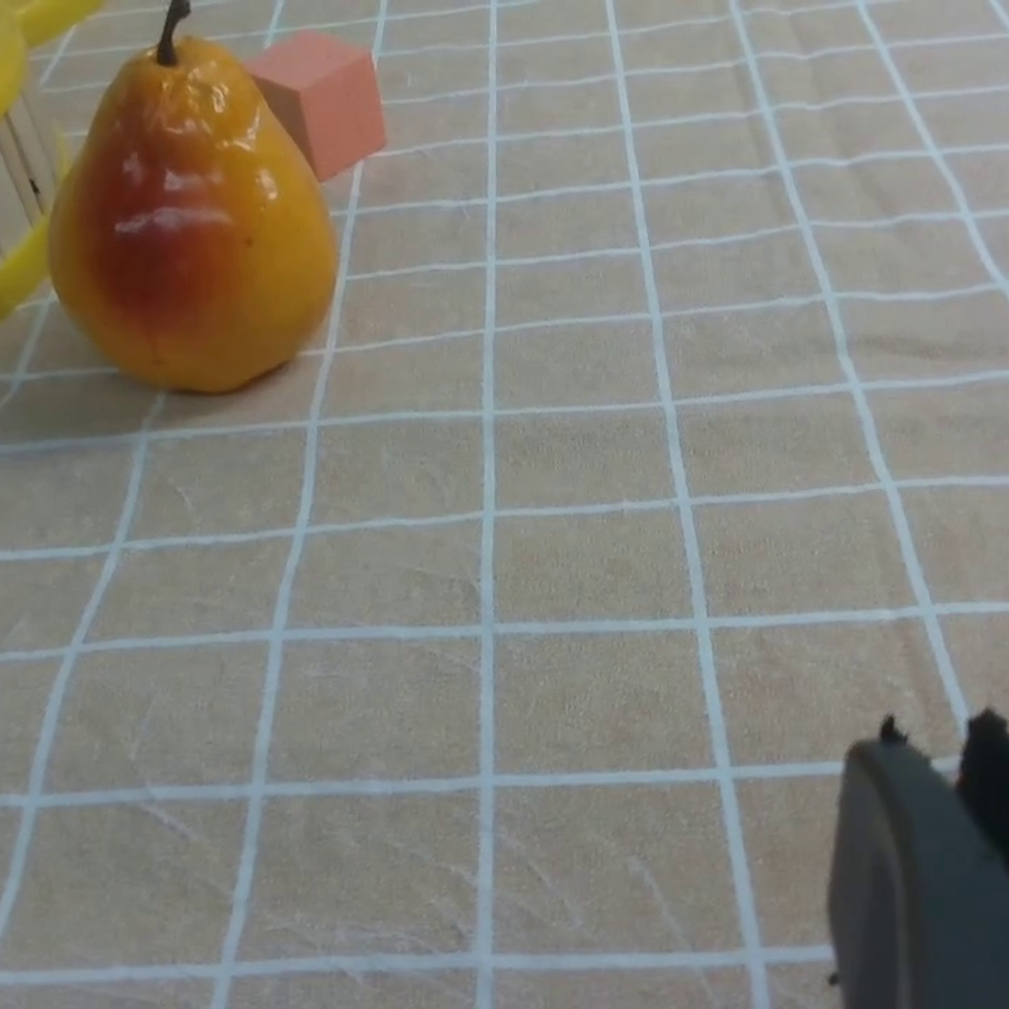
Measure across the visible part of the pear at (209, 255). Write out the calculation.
True size ≈ 8.0 cm
Opposite edges: (93, 117), (294, 355)
Apparent size = √((294 − 93)² + (355 − 117)²) = 312 px
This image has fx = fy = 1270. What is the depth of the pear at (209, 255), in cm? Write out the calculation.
Depth = focal length × true size / apparent size = 1270 × 8.0 / 312 = 32.6 cm
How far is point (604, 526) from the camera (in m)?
0.306
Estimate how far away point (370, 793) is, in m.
0.259
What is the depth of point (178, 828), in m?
0.259
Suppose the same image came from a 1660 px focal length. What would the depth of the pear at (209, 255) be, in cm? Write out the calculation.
Depth = focal length × true size / apparent size = 1660 × 8.0 / 312 = 42.6 cm
